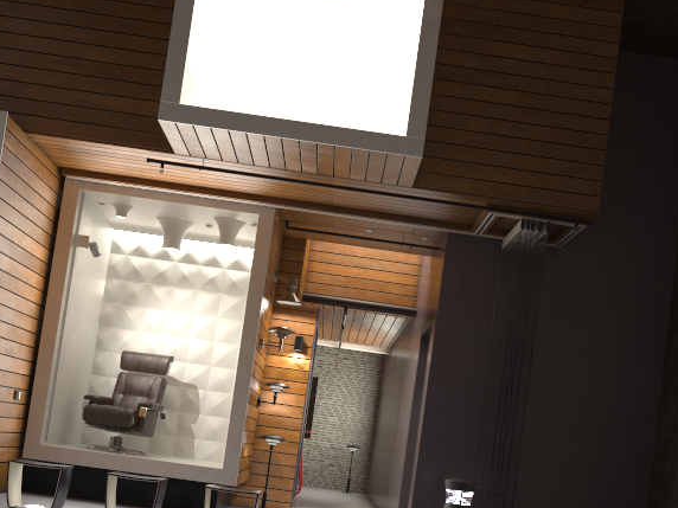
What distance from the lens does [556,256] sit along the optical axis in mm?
10291

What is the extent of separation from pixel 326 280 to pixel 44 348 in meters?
4.27

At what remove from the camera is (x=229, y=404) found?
1151 cm

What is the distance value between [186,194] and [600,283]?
4.09 metres

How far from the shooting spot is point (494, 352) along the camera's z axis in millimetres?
9533

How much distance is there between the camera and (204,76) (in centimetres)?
910

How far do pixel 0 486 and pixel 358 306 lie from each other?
506 centimetres

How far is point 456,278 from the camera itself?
10.2 m

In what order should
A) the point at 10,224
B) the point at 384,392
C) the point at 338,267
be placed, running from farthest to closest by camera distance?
the point at 384,392
the point at 338,267
the point at 10,224

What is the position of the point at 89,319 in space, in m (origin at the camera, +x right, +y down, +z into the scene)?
(-2.64, 0.69, 11.16)

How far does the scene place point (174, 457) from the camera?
1107 centimetres

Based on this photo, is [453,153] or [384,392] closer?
[453,153]

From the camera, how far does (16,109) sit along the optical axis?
9002 mm

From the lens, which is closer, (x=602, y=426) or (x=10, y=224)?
(x=10, y=224)

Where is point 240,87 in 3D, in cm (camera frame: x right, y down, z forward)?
(-90, -151, 988)

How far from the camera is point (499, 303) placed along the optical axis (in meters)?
9.70

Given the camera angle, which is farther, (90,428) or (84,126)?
(90,428)

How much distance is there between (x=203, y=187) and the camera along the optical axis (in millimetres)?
10042

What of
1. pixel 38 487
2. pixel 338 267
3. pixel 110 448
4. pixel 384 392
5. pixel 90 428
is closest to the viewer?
pixel 38 487

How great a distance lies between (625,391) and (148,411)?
4.74m

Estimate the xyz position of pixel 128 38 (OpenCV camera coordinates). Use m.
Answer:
(-1.76, -1.79, 9.13)

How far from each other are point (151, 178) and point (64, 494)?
3.19m

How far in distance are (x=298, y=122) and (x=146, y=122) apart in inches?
63.7
